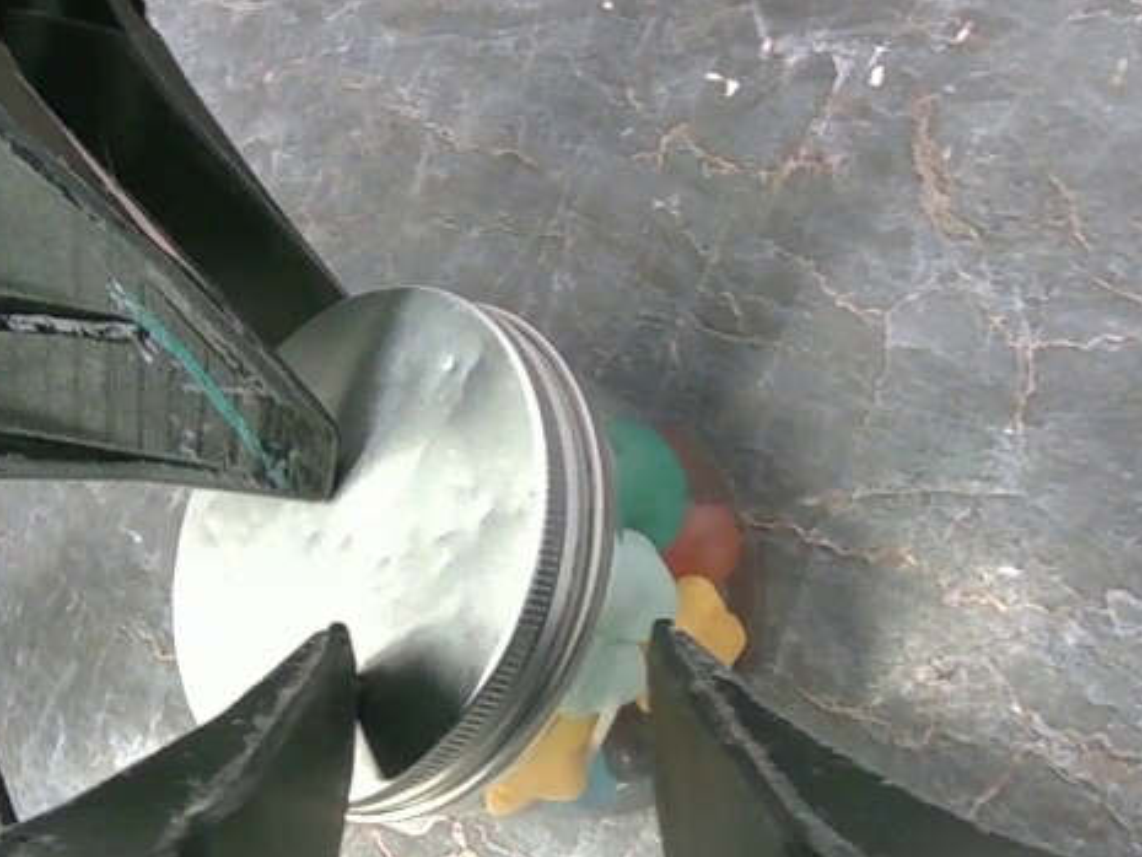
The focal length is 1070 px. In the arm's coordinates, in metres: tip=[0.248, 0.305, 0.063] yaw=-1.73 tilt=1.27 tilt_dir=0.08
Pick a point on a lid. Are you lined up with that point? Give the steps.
Lid: at (450, 553)
Spot straight below the gripper: (501, 650)
Error right in the picture ≈ -0.001 m
Error up in the picture ≈ 0.012 m
Picture right, in the arm's axes = (cos(yaw), sin(yaw)) = (cos(-1.73), sin(-1.73)) = (-0.159, -0.987)
Picture up, in the arm's axes = (-sin(yaw), cos(yaw)) = (0.987, -0.159)
Move = error right * picture right + error up * picture up = -0.001 * (-0.159, -0.987) + 0.012 * (0.987, -0.159) = (0.012, -0.001) m
Target = tip + move = (0.248, 0.305) + (0.012, -0.001) = (0.260, 0.304) m
Length of the move = sqrt(0.012^2 + (-0.001)^2) = 0.012 m
Lined up (within 0.02 m)? 0.012 < 0.02, so yes
